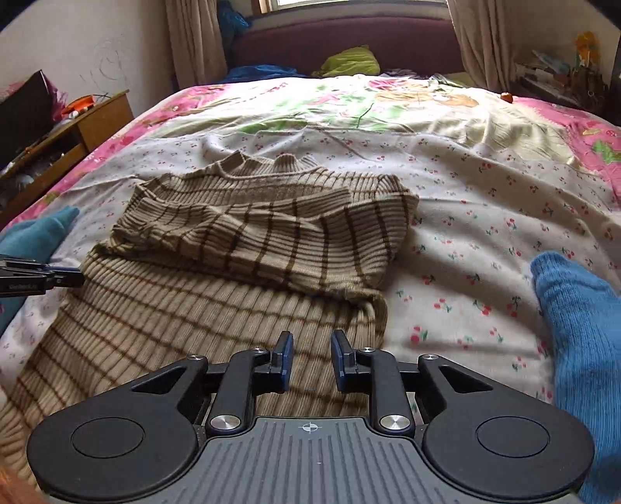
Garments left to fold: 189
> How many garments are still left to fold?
189 garments
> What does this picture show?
A robot gripper faces a bed where a checked knit garment is partly folded, with other grippers and blue sleeves at the sides.
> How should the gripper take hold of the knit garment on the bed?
Gently pinch a fabric edge.
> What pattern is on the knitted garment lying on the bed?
It has a grid of dark lines on a tan background.
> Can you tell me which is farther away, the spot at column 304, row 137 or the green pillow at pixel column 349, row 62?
The green pillow at pixel column 349, row 62
